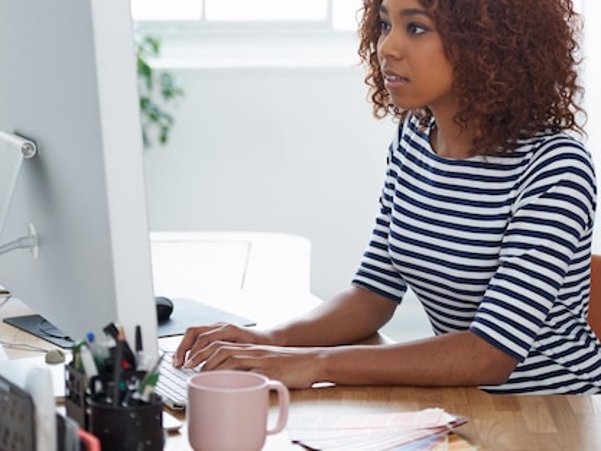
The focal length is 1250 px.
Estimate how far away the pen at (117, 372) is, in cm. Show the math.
Opposite edges: (118, 340), (114, 404)
True size parallel to the image plane ≈ 5.7 cm
Size in pixels = √((118 - 114)² + (404 - 340)²) = 64 px
Distance = focal length × true size / size in pixels = 1250 × 5.7 / 64 = 111.3 cm
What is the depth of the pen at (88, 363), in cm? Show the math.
Opposite edges: (81, 344), (93, 377)
True size parallel to the image plane ≈ 3.2 cm
Size in pixels = √((93 - 81)² + (377 - 344)²) = 35 px
Distance = focal length × true size / size in pixels = 1250 × 3.2 / 35 = 114.3 cm
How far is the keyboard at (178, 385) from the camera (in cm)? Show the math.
Opposite edges: (164, 352), (184, 409)
True size parallel to the image plane ≈ 7.2 cm
Size in pixels = √((184 - 164)² + (409 - 352)²) = 60 px
Distance = focal length × true size / size in pixels = 1250 × 7.2 / 60 = 150.0 cm
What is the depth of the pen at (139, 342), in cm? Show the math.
Opposite edges: (138, 325), (139, 365)
True size parallel to the image plane ≈ 3.7 cm
Size in pixels = √((139 - 138)² + (365 - 325)²) = 40 px
Distance = focal length × true size / size in pixels = 1250 × 3.7 / 40 = 115.6 cm
